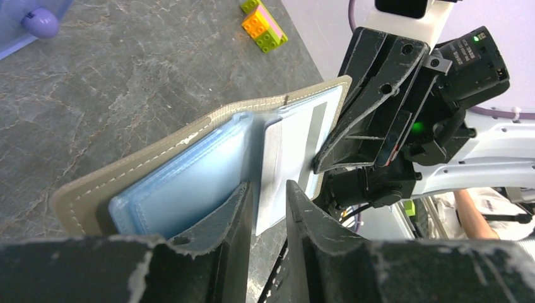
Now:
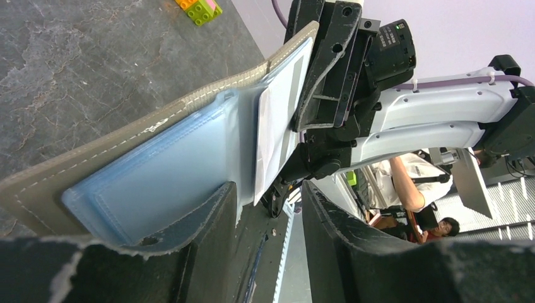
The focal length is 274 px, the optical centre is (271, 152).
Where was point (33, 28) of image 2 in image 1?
[136, 61]
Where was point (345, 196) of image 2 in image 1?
[401, 226]
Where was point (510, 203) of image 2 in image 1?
out of view
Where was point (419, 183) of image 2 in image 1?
[492, 220]
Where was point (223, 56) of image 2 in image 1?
[286, 80]
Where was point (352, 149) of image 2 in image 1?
[417, 182]
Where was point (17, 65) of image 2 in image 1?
[123, 93]
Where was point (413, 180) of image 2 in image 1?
[484, 216]
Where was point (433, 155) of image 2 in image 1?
[511, 191]
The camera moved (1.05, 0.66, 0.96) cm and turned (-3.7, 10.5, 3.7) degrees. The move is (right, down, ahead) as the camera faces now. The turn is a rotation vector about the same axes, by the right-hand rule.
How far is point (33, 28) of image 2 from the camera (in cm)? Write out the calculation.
Match in image 1: (136, 61)
Lens distortion: small
With the camera's turn undone = (136, 61) rotated by (3.7, -10.5, -3.7) degrees = (55, 40)
Parallax in x = 55 - 33 = 22 px
Pixels from centre = 55 - 271 = -216 px
Depth = (focal length × move right - pixels from centre × move ahead) / parallax = (274 × 1.05 - (-216) × 0.96) / 22 = (287.7 - (-207.36)) / 22 = 495.06 / 22 = 22.5 cm
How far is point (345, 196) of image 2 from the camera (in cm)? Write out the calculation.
Match in image 1: (401, 226)
Lens distortion: small
With the camera's turn undone = (401, 226) rotated by (3.7, -10.5, -3.7) degrees = (346, 197)
Parallax in x = 346 - 345 = 1 px, too small to triangulate
Depth by eye ≈ 87.5 cm
